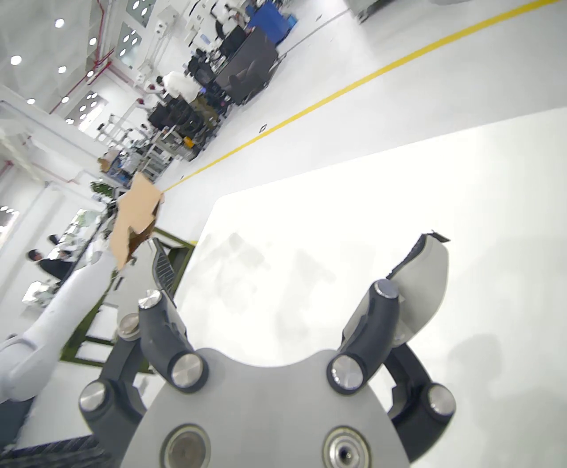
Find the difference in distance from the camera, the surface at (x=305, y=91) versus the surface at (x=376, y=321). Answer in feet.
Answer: about 6.8 ft
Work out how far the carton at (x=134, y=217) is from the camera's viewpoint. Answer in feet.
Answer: about 1.3 ft
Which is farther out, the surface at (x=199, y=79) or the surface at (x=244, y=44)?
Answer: the surface at (x=199, y=79)
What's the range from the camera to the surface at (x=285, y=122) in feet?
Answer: about 6.9 ft
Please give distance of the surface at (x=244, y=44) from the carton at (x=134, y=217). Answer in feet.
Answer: about 9.4 ft
